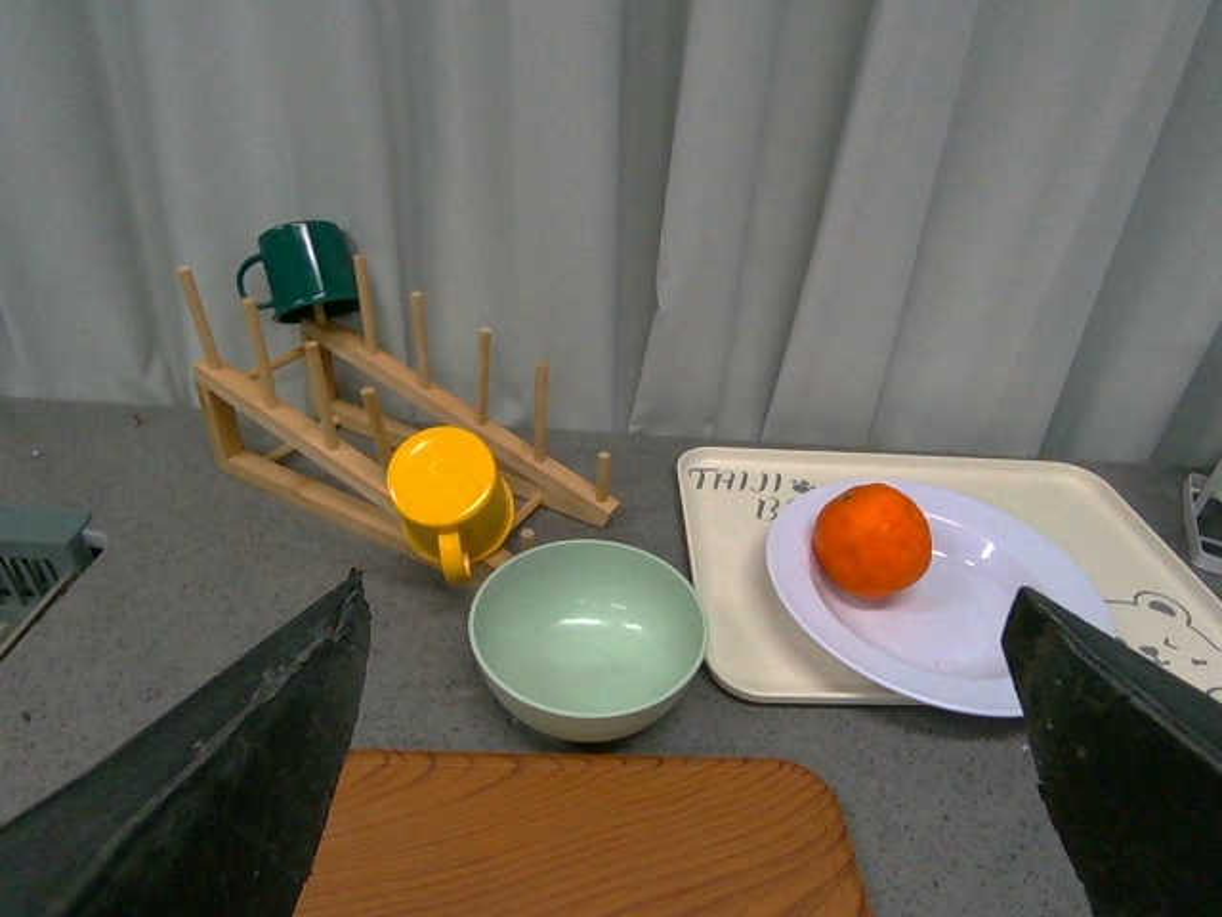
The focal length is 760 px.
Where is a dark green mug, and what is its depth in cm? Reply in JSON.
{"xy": [308, 268], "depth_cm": 62.1}
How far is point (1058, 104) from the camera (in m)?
0.56
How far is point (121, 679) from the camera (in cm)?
45.3
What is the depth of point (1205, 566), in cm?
61.0
